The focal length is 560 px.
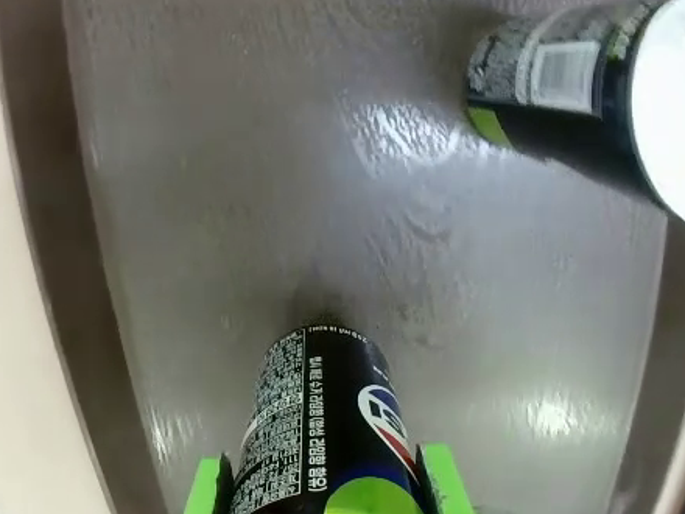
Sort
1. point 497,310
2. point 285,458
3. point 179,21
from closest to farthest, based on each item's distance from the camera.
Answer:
point 285,458 < point 179,21 < point 497,310

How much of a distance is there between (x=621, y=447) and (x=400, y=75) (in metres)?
0.229

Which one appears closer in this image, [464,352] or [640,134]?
[640,134]

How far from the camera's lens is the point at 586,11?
0.408 feet

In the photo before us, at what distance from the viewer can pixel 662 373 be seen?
0.253 meters

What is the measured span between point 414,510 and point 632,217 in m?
0.171

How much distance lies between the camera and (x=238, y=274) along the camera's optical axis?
0.225m

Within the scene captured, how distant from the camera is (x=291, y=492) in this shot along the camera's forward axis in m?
0.132

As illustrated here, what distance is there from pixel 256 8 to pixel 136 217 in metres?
0.093

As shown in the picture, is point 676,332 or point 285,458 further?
point 676,332

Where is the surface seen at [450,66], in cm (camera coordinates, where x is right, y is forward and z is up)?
(4.2, 20.5, 7.3)

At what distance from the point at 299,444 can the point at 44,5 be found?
0.594 ft

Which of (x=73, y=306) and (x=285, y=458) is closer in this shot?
(x=285, y=458)

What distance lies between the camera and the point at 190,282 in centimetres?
22.5

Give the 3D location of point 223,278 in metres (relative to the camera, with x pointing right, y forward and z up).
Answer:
(-0.048, 0.225, -0.008)

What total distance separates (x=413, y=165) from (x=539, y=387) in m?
0.124

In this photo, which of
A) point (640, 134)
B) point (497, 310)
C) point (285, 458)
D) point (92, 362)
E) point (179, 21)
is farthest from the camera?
point (497, 310)

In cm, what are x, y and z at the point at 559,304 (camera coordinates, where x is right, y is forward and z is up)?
(9.9, 24.2, -2.0)

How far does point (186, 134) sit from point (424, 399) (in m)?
0.156

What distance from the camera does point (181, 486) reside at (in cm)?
26.0

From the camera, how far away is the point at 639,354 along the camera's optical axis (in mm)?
257

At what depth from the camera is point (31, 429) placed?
0.815 ft

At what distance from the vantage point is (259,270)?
8.88 inches
